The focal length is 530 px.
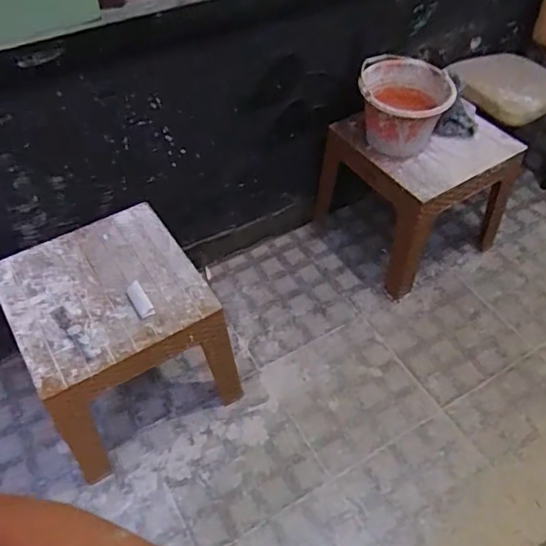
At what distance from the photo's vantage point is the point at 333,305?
1.793 meters

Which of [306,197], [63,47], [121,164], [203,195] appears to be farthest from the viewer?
[306,197]

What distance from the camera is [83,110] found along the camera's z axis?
1.248m

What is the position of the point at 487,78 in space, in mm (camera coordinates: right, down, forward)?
(723, -657, 1788)

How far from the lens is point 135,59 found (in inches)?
47.87

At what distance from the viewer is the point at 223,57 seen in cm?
133.6

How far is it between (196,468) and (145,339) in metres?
0.472

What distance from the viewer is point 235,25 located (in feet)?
4.265

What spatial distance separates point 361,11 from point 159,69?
1.874ft

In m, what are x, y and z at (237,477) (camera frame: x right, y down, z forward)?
(-0.096, 0.561, 1.457)

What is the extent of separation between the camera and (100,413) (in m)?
1.517

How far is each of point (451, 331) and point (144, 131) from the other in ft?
3.675

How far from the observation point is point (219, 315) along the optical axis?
126.6 cm

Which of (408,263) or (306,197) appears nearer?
(408,263)

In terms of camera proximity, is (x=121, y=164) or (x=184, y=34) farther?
(x=121, y=164)

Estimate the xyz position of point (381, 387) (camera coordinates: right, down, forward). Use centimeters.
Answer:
(33.3, 35.2, 162.5)

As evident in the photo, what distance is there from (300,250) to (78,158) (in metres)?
0.853

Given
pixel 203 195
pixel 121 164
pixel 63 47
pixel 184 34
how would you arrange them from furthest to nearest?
1. pixel 203 195
2. pixel 121 164
3. pixel 184 34
4. pixel 63 47

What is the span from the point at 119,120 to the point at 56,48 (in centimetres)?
24.8

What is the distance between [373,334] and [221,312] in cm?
64.9

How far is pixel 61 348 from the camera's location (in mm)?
1203

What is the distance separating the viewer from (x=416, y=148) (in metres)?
1.648

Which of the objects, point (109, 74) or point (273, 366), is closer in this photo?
point (109, 74)
